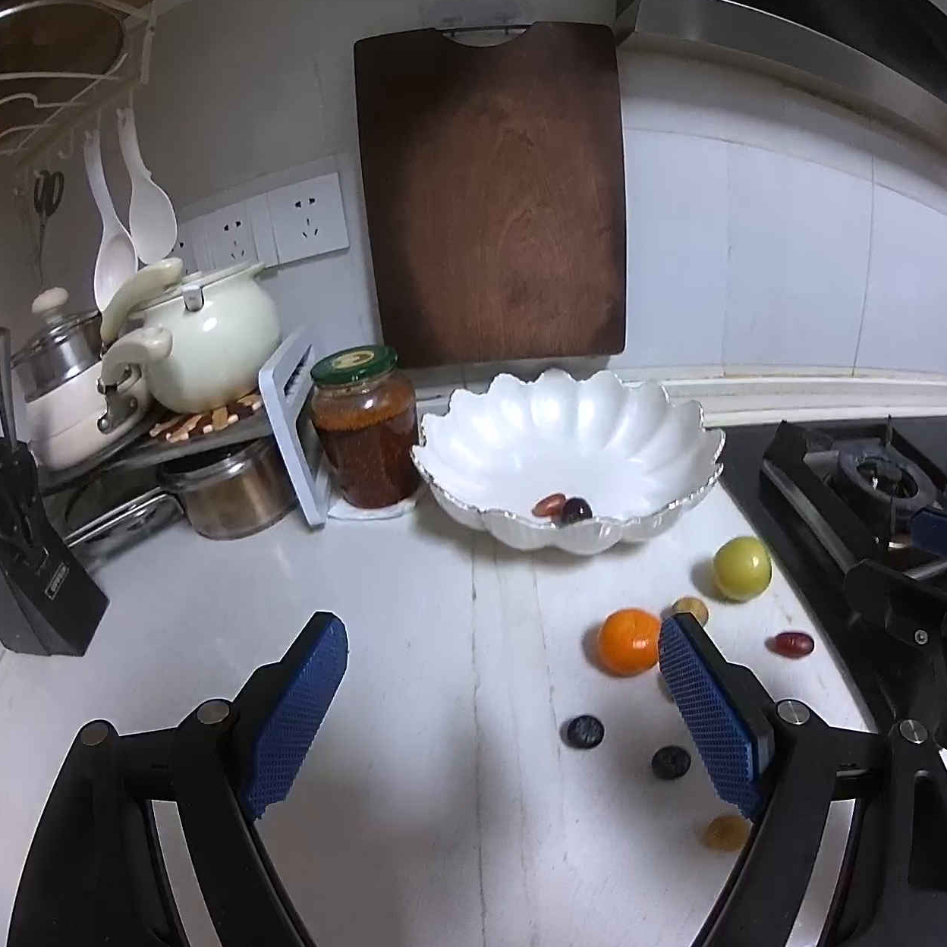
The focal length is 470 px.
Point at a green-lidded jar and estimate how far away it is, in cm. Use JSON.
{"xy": [362, 403], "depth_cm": 39.5}
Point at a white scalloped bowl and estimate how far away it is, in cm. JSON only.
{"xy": [636, 451], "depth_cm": 48.9}
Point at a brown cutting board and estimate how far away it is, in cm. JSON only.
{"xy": [492, 171], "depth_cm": 38.7}
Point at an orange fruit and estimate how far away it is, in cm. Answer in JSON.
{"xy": [627, 643], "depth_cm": 27.2}
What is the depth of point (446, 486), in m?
0.420
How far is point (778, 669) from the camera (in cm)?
26.7
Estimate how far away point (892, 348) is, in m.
0.536
